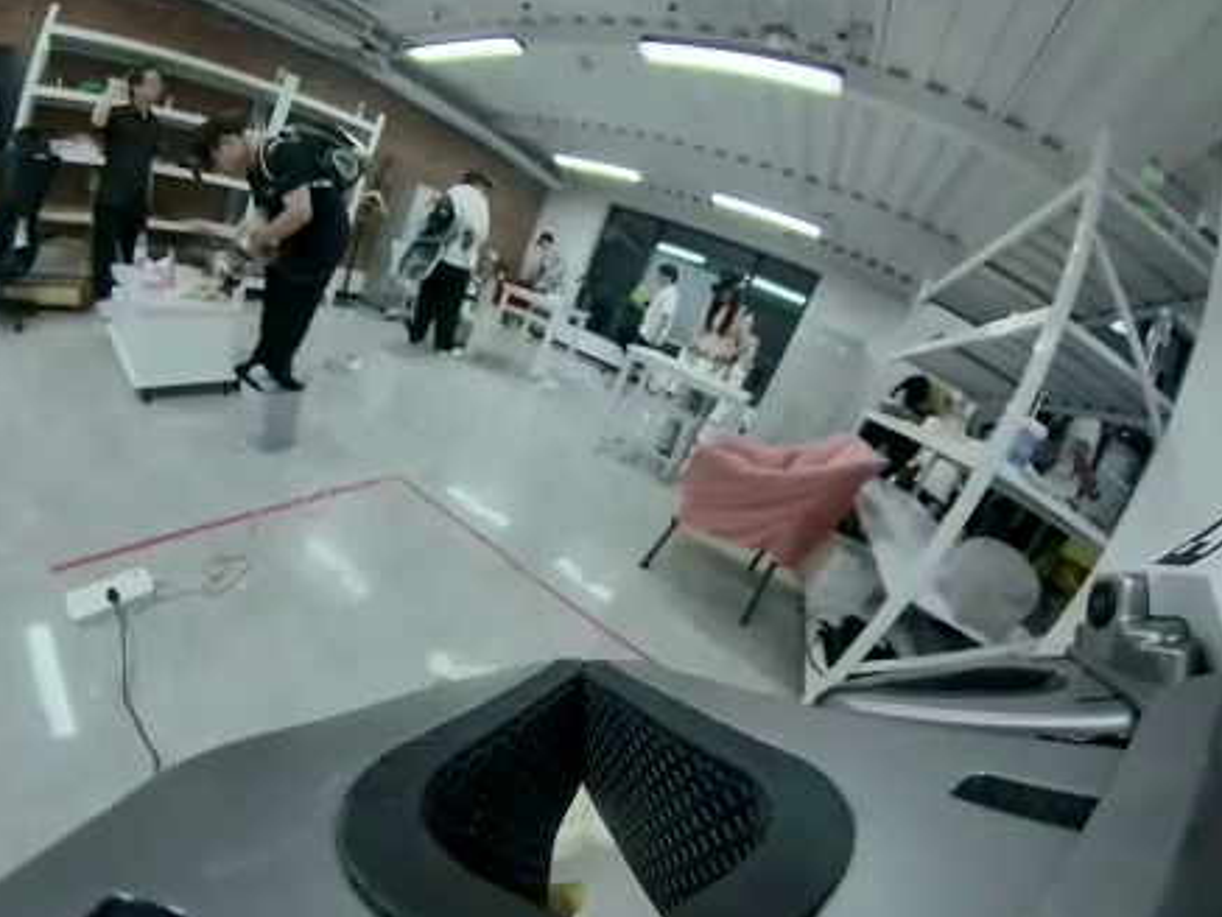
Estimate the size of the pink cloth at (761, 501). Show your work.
Real span ~ 66.2 cm
Opposite edges: (683, 501), (854, 501)
Span in the image = 854 - 683 = 171 px
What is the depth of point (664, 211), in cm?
513.6
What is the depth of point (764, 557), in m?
2.224
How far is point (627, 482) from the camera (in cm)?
248.6
